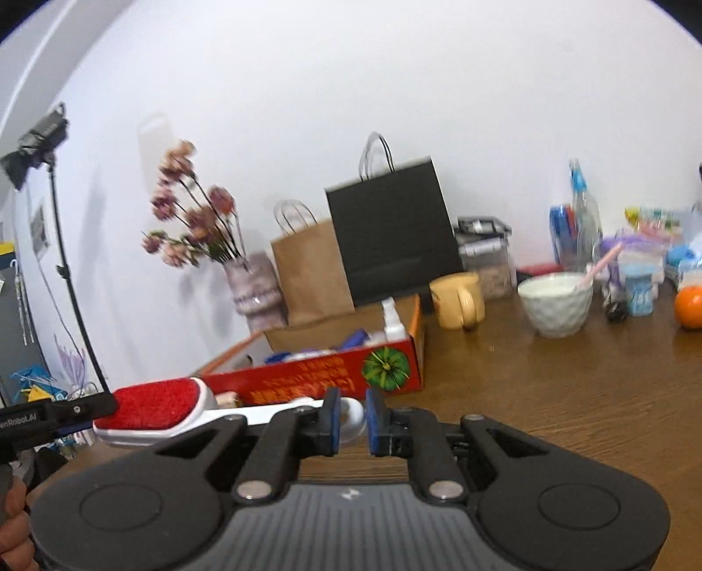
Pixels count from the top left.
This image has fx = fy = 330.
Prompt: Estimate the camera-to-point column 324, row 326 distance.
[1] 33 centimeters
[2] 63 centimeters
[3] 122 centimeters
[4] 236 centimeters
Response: [2] 63 centimeters

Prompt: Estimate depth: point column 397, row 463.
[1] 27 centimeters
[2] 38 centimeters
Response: [1] 27 centimeters

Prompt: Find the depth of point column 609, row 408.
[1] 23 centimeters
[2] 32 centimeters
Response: [1] 23 centimeters

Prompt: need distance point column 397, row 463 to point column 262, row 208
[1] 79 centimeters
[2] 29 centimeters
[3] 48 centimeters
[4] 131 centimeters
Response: [1] 79 centimeters

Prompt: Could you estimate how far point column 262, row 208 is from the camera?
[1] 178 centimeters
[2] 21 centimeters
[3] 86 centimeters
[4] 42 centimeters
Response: [3] 86 centimeters

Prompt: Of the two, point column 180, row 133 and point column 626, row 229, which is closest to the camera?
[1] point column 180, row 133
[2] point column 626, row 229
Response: [2] point column 626, row 229

